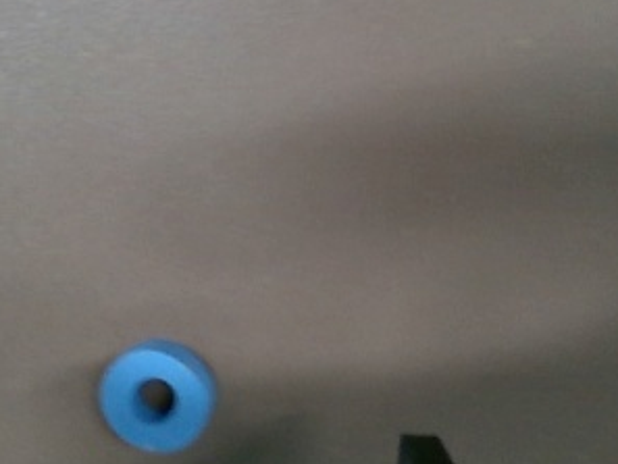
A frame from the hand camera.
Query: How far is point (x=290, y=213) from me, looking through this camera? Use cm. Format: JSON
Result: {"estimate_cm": 18.1}
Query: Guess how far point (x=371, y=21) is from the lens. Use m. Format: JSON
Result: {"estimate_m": 0.170}
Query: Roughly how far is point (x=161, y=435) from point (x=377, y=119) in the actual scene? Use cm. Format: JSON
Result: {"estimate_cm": 8.5}
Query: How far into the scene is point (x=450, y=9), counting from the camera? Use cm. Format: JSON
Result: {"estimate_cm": 16.9}
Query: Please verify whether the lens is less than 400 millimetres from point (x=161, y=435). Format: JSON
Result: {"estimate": true}
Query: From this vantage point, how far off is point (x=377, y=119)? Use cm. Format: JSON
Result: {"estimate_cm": 17.5}
